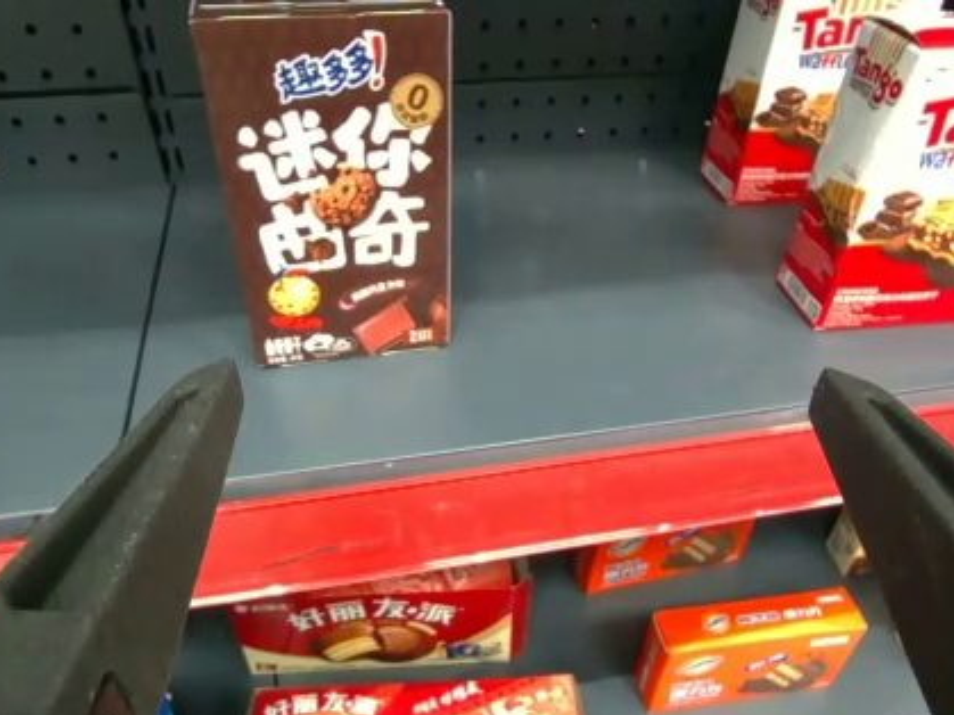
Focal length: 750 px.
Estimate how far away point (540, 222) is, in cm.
39.3
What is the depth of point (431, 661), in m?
0.58
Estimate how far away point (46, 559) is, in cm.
8.1
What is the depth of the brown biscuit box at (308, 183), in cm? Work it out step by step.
Physical size ≈ 7.8 cm
Edges: (224, 183), (449, 183)
Apparent size = 449 - 224 = 225 px
Distance from the camera = focal length * physical size / apparent size = 750 * 7.8 / 225 = 26.0 cm
